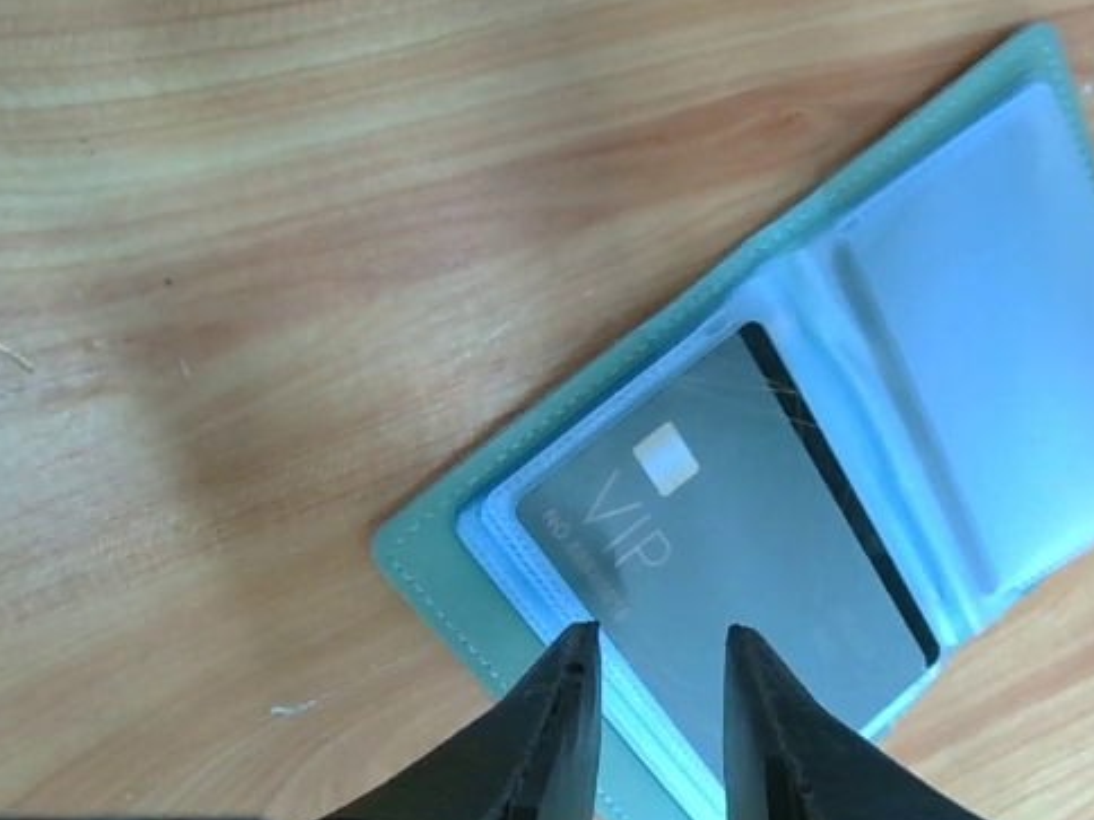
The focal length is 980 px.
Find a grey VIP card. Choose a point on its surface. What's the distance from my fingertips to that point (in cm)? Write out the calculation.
Where the fingertips would meet: at (659, 644), depth ≈ 14.9 cm
Grey VIP card: at (701, 529), depth ≈ 17.6 cm
Forward = object depth − fingertip depth = 17.6 − 14.9 = 2.7 cm
Right of the fingertips ≈ 0.7 cm
Down from the fingertips ≈ -1.7 cm
Total distance = √(forward² + right² + down²) = √(2.7² + 0.7² + (-1.7)²) = 3.3 cm
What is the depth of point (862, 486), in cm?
18.9
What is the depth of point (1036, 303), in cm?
19.8
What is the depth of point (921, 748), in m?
0.225
